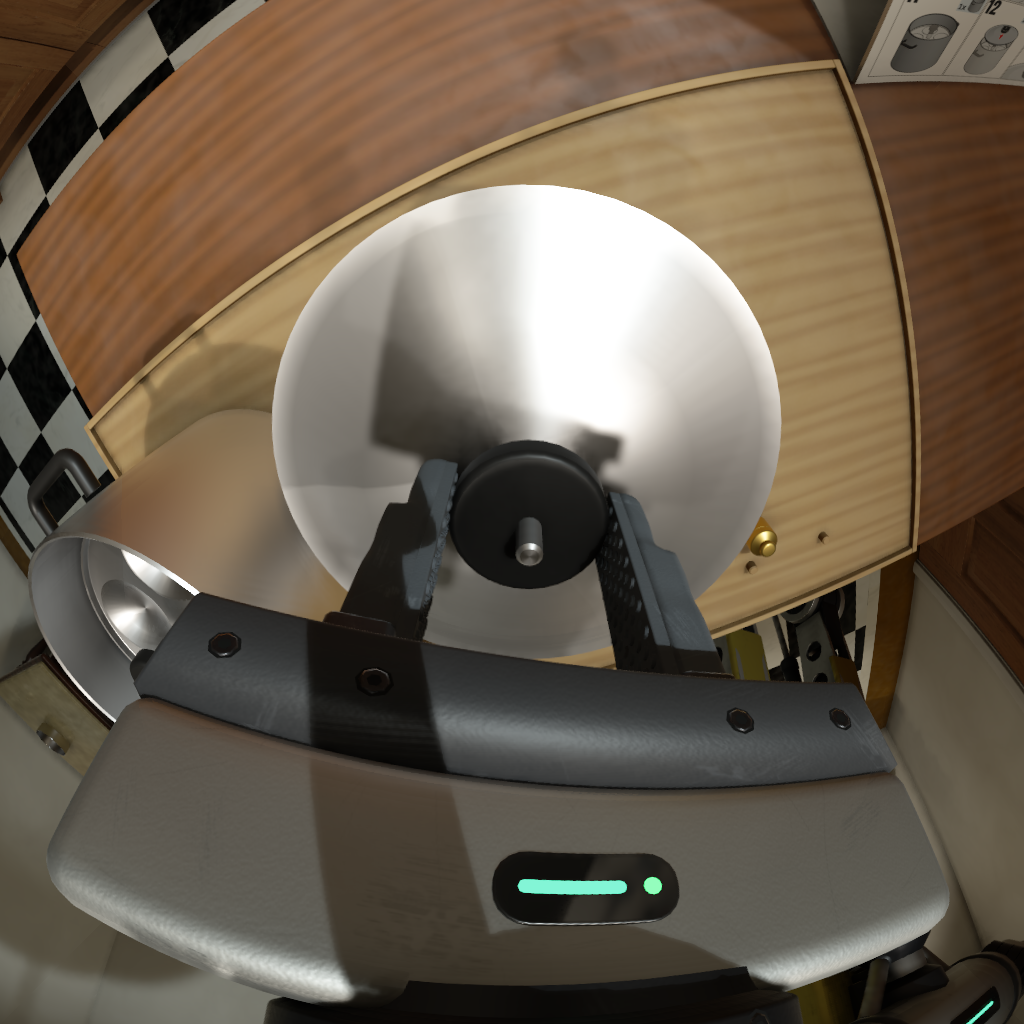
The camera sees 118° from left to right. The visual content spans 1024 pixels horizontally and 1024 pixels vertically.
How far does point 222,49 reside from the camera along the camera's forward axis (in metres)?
0.177

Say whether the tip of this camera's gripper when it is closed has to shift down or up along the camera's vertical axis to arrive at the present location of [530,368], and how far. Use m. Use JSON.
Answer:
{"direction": "up", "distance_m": 0.039}

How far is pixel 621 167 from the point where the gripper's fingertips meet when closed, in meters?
0.207

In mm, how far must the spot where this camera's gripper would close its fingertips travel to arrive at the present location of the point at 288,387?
93

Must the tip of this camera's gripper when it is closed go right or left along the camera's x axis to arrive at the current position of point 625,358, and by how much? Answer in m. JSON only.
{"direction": "right", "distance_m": 0.028}

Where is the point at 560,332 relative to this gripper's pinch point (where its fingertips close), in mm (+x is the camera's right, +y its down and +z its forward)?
(9, -49, -18)

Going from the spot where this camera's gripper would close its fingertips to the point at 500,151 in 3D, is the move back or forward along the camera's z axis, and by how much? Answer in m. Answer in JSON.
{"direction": "forward", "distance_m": 0.068}

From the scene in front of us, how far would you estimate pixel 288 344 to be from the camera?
0.494ft

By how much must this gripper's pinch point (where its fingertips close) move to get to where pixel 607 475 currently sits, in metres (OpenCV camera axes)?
(0.025, -0.009, -0.001)

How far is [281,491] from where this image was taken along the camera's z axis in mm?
247

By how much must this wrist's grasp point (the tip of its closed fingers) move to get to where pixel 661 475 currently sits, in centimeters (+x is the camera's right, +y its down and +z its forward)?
(4.3, -0.9, 0.2)

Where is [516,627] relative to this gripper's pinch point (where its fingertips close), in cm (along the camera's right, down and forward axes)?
(-0.3, 4.9, 4.4)

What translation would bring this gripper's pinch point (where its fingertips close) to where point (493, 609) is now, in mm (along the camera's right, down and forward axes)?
(-12, 39, 33)

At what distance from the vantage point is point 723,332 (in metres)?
0.144

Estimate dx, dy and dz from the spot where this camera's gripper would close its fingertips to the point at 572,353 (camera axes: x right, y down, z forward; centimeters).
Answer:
(1.2, -4.3, -1.6)

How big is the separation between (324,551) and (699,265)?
0.174 m

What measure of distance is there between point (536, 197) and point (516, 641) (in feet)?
0.562

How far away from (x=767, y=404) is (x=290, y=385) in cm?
16.8

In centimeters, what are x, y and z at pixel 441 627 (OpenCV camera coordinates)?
(-3.0, 5.0, 20.8)

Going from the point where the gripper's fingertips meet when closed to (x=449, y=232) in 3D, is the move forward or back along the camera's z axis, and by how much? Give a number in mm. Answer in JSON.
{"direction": "back", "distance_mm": 20}
